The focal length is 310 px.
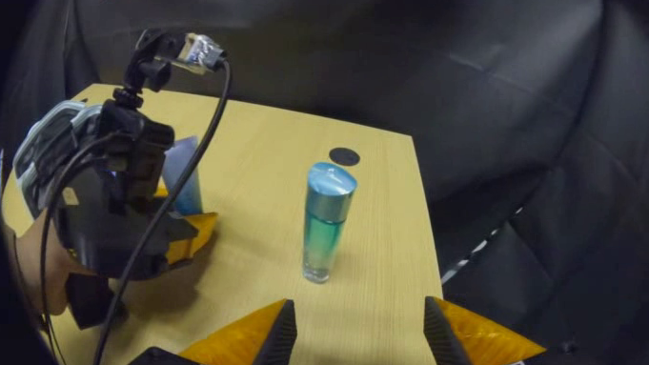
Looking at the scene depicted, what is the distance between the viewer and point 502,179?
2.506ft

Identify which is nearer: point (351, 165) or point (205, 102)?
point (351, 165)

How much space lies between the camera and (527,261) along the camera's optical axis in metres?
0.718

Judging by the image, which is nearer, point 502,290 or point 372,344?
point 372,344

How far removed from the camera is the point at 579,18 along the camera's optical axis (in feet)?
1.482

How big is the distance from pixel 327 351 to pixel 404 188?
0.341 m

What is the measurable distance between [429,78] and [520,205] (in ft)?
1.728

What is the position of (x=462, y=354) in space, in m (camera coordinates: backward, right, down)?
(-0.090, 0.049, 0.071)

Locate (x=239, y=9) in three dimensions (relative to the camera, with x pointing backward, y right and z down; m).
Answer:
(-0.578, -0.197, -0.435)

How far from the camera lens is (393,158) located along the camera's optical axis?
0.601m

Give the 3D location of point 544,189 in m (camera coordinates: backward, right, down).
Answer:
(-0.702, 0.598, 0.015)

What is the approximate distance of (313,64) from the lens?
646mm

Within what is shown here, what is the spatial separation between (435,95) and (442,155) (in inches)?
7.18

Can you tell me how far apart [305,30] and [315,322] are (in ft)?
2.011

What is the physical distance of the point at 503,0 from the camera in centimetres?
48.1

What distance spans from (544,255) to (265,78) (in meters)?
0.880

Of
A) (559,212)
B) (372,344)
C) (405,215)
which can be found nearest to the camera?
(372,344)

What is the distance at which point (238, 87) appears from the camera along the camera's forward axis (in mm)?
709

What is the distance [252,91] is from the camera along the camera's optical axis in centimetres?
71.2

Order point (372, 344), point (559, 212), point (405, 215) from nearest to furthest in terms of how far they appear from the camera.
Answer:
point (372, 344)
point (405, 215)
point (559, 212)

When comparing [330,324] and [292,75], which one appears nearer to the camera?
[330,324]

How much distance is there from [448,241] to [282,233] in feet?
2.374

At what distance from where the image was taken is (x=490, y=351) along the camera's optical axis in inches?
3.41
